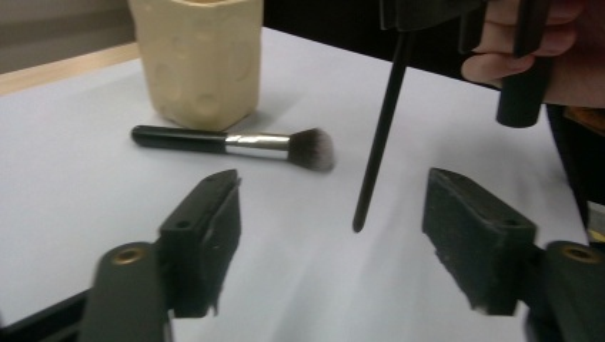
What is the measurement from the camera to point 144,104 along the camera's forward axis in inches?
12.01

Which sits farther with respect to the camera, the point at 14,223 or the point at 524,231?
the point at 14,223

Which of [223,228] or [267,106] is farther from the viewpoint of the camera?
[267,106]

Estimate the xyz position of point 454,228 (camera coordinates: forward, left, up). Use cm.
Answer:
(8.4, -4.1, -1.6)

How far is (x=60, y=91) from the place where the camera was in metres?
0.304

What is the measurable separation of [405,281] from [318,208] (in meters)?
0.075

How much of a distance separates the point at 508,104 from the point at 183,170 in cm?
23.6

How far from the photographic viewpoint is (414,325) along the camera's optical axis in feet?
0.544

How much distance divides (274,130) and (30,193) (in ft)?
0.615

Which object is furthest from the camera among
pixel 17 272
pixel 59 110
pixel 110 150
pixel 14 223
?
pixel 59 110

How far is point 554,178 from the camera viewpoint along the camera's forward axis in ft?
0.969

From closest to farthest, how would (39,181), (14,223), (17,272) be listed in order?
(17,272) < (14,223) < (39,181)

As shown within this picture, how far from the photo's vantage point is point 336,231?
8.26 inches

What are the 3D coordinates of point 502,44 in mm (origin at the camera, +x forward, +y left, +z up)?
(182, -118, 75)

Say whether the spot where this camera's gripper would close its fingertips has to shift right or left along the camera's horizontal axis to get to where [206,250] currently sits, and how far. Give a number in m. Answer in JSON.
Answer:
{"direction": "left", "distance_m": 0.032}

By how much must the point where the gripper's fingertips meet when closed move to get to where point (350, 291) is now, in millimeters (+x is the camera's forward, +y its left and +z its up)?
(63, -17, -61)

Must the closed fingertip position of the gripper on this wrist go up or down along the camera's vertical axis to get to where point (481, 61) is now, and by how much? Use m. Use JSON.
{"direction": "up", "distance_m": 0.076}

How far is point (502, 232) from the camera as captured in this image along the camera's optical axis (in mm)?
67

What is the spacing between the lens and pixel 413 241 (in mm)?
212

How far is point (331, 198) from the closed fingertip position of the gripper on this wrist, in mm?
123

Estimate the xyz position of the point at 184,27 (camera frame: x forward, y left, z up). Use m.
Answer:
(0.217, 0.083, 0.101)

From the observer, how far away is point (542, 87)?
0.642 ft

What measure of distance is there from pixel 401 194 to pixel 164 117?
0.219 metres

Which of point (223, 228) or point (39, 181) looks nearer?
point (223, 228)

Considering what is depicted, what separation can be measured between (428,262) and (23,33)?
157.0cm

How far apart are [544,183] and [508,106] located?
13.2cm

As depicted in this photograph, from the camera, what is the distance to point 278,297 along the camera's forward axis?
168 millimetres
